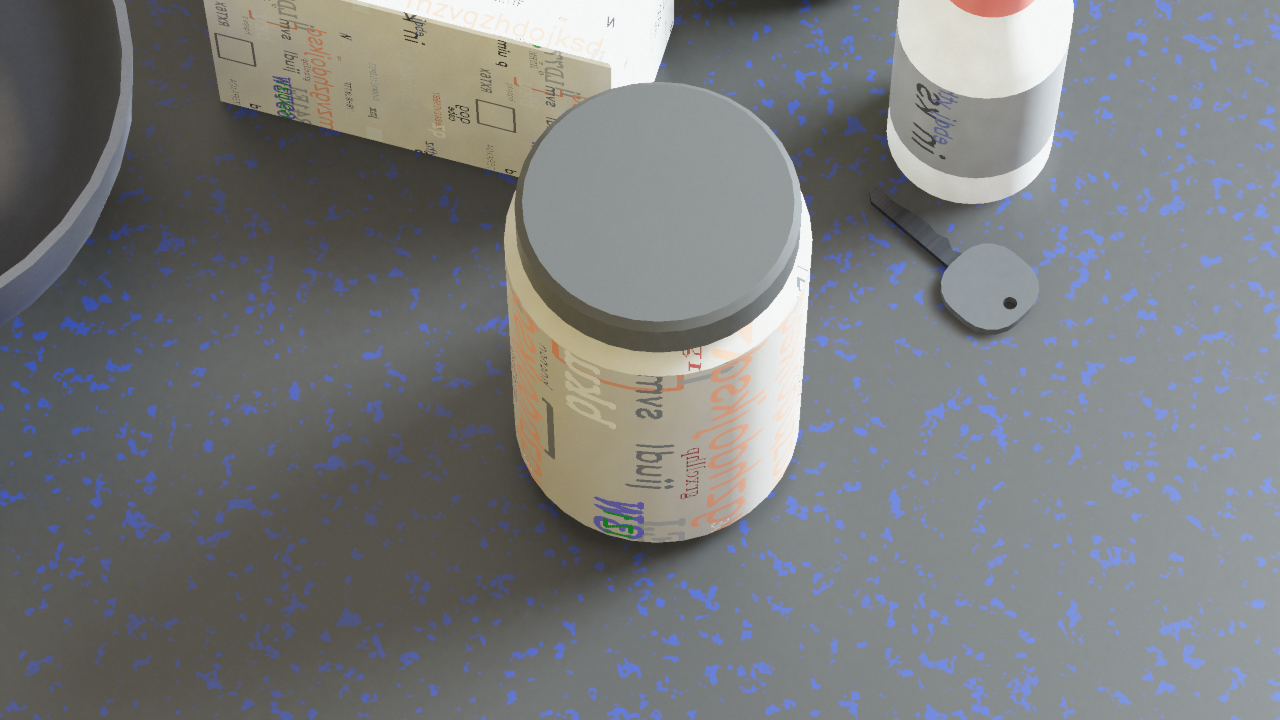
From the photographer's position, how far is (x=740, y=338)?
108.6 cm

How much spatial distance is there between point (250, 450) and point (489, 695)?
0.101 meters

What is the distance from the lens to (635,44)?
1.195 m

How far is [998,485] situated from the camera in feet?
3.897

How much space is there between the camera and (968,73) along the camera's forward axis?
116.8cm

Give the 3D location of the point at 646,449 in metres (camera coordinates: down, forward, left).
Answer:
(0.024, 1.122, -0.002)

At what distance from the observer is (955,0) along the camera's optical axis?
115.7cm

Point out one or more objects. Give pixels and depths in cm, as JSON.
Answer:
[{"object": "key", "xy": [971, 273], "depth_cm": 121.6}]

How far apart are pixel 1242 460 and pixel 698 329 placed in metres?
0.198

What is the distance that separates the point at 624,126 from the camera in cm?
109.5

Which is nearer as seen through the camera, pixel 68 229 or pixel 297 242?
pixel 68 229

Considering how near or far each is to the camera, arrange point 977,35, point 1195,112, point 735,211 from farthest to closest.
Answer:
point 1195,112 > point 977,35 > point 735,211

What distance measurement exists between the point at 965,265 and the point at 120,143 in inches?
9.59

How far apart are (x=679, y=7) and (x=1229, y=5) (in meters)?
0.163

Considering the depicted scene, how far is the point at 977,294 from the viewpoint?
1.212 metres

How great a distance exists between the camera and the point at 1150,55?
4.109 feet

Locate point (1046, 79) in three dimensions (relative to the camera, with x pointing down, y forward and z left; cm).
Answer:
(-7.8, 118.1, -11.3)

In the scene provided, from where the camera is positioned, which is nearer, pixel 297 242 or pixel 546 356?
pixel 546 356
